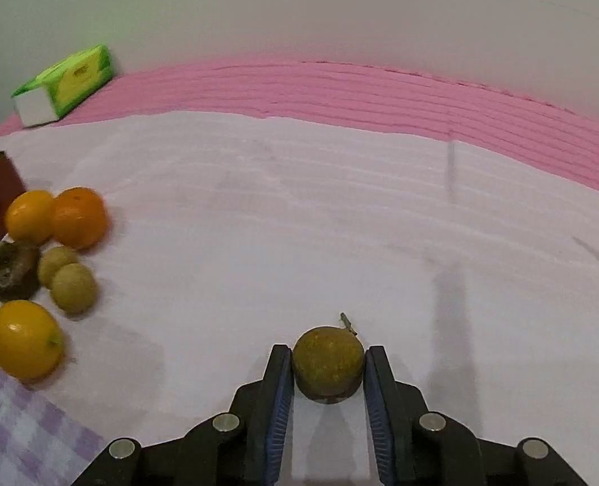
**What distance is the surface at (210, 319) from the camera at? Answer in a sentence.**
The surface at (210, 319) appears at a camera distance of 147 mm.

**Along the viewing direction, how far away is the surface at (71, 374)? Answer in a sentence.**
The distance from the camera to the surface at (71, 374) is 127 mm.

**The surface at (551, 423) vs the surface at (246, 243): is the first one farther from the camera? True or false?**
False

**is the surface at (124, 140) nearer to camera compared to the surface at (468, 414)
True or false?**
False

**How far does the surface at (243, 381) lie from the point of view of this shot? Answer in a sentence.**
The distance between the lens and the surface at (243, 381) is 125 mm.

**how far apart the surface at (551, 423) and the surface at (71, 374)
Answer in a sentence.**
Between the surface at (551, 423) and the surface at (71, 374), the distance is 209 mm.

